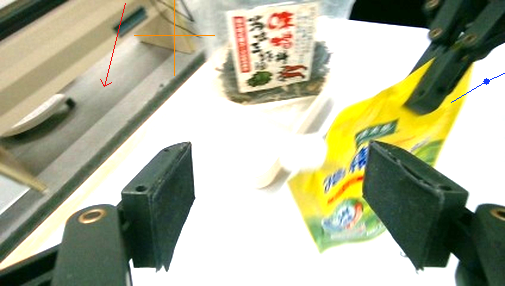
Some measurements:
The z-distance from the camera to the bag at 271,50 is 31.6 centimeters.
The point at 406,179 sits 7.6 centimeters from the camera.
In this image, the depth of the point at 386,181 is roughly 8.6 centimeters.
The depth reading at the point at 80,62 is 123.0 centimeters.
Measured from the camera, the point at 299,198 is 20.0 centimeters away.
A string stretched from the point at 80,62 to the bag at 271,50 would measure 127.8 centimeters.
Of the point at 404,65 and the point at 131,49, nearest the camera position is the point at 404,65.
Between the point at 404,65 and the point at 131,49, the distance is 197.1 centimeters.
